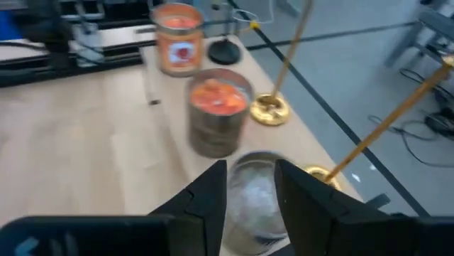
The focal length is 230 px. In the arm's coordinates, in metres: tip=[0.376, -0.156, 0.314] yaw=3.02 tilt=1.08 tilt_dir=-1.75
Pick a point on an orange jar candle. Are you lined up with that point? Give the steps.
Orange jar candle: at (177, 18)
Where the gripper would land, going straight down: below the image
Gap right in the image ≈ -0.081 m
Gap up in the image ≈ 0.299 m
Image right, in the arm's axes = (cos(yaw), sin(yaw)) = (cos(3.02), sin(3.02)) = (-0.993, 0.121)
Image up, in the arm's axes = (-sin(yaw), cos(yaw)) = (-0.121, -0.993)
Move = gap right * image right + gap up * image up = -0.081 * (-0.993, 0.121) + 0.299 * (-0.121, -0.993) = (0.044, -0.307) m
New position = tip + move = (0.376, -0.156) + (0.044, -0.307) = (0.420, -0.463) m
Length of the move = sqrt(0.044^2 + (-0.307)^2) = 0.310 m
Lined up (within 0.02 m)? 0.310 >= 0.02, so no
